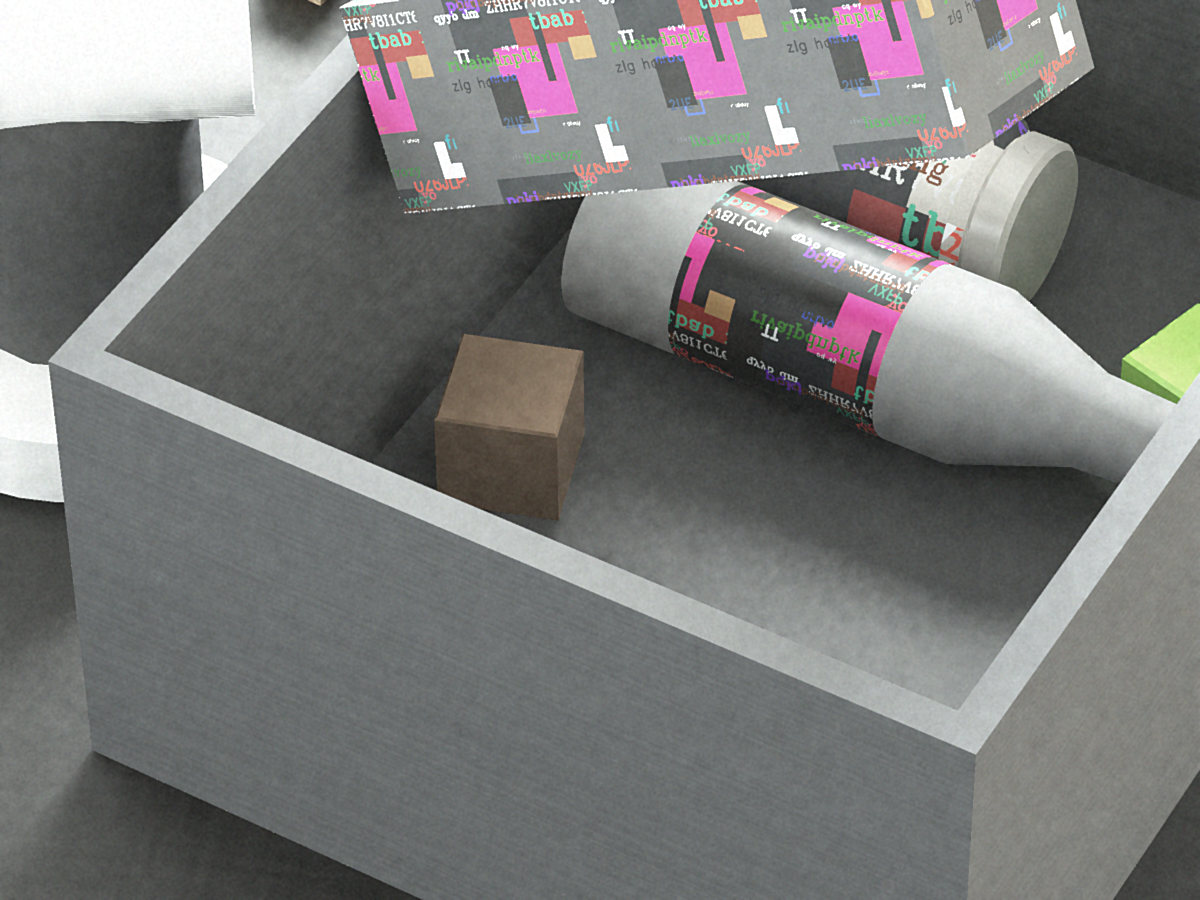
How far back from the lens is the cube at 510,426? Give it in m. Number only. 1.75
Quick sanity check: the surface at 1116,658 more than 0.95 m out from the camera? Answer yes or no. yes
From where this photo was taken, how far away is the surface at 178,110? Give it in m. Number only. 1.70
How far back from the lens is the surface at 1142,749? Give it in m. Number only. 1.64
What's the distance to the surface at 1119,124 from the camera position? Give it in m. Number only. 1.88
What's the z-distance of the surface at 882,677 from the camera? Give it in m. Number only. 1.73
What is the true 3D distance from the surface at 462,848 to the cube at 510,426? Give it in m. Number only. 0.17
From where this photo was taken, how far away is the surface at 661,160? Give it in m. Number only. 1.63
